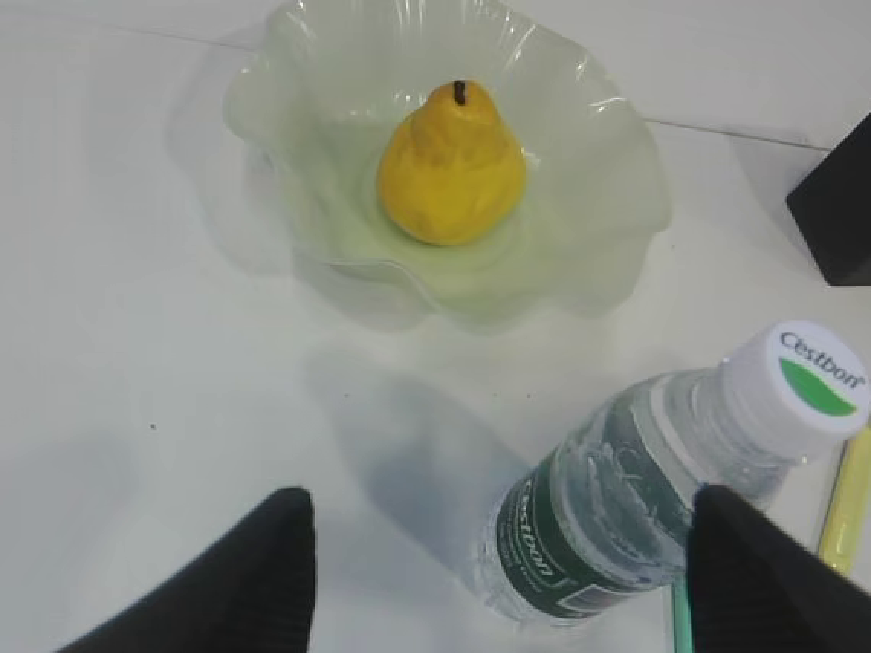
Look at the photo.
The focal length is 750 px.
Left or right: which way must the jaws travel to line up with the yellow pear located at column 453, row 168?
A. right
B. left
B. left
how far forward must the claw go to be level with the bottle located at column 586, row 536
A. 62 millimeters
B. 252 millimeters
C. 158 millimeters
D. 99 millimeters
D. 99 millimeters
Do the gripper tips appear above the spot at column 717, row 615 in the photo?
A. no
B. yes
B. yes
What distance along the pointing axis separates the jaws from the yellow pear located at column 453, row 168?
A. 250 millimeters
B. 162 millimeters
A. 250 millimeters
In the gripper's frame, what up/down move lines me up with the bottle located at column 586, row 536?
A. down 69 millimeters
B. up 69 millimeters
A. down 69 millimeters
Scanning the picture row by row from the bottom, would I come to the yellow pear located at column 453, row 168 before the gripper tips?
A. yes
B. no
B. no
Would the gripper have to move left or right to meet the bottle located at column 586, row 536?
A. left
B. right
B. right
